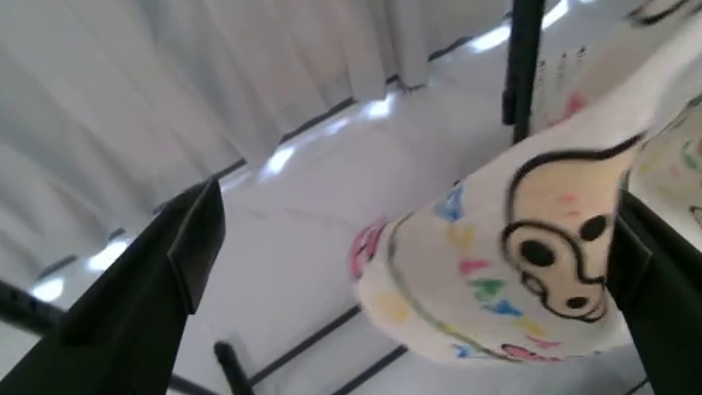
Question: depth from camera for pixel x=307, y=73
Report lengths in m.
Answer: 1.43 m

Question: depth from camera for pixel x=78, y=72
Report lengths in m.
Answer: 1.12 m

Question: depth from camera for pixel x=312, y=293
Report lengths in m.
Answer: 1.23 m

Question: depth from camera for pixel x=313, y=151
Report lengths in m.
Answer: 1.48 m

Question: depth from camera for pixel x=176, y=182
Report lengths in m.
Answer: 1.44 m

Question: depth from camera for pixel x=408, y=164
Report lengths in m.
Answer: 1.39 m

Question: Less than 0.52 m between the lens and pixel x=405, y=370? True or false?
Answer: False

Question: how far is pixel x=405, y=370 from pixel x=313, y=151 in real life
Report lengths in m.
Answer: 0.71 m

